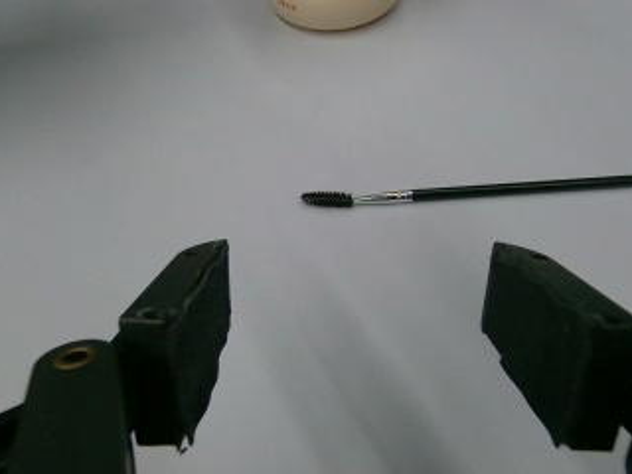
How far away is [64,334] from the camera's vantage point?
0.192 meters

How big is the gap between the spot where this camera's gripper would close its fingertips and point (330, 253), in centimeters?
8.9

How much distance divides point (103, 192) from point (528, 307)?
22.5 cm

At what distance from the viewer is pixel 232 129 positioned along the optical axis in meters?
0.256

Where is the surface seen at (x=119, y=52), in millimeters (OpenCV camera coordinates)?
(-146, -137, 316)

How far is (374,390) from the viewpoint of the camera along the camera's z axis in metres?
0.166

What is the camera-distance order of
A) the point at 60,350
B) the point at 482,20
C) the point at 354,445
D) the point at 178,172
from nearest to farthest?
the point at 60,350
the point at 354,445
the point at 178,172
the point at 482,20

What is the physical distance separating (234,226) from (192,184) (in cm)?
3.9

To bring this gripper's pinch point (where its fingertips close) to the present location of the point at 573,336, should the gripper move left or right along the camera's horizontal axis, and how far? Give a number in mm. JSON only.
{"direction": "right", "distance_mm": 35}

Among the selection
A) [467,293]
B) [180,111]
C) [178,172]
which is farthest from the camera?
[180,111]

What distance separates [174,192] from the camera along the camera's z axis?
23.3cm

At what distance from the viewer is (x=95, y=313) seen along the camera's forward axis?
0.196m

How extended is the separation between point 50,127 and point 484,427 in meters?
0.297

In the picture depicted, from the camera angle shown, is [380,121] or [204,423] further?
[380,121]

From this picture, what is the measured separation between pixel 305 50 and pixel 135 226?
16.6 centimetres

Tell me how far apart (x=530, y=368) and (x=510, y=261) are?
0.87 inches

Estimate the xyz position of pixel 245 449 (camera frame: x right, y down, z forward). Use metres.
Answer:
(-0.026, 0.079, 0.159)

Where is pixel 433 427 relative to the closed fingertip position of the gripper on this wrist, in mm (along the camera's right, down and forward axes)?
(34, 61, 44)

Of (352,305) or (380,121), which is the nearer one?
(352,305)

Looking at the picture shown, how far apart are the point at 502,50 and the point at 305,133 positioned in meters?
0.141

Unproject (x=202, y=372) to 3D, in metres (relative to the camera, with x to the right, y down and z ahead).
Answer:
(-0.022, 0.026, 0.082)

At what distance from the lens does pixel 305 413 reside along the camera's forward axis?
164mm

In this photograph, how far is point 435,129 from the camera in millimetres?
240

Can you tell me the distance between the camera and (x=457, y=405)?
0.160 metres

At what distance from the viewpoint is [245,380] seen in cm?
17.3

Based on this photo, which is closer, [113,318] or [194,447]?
[194,447]

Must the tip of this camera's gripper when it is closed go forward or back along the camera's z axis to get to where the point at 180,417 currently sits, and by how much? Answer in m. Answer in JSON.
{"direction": "back", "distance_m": 0.040}
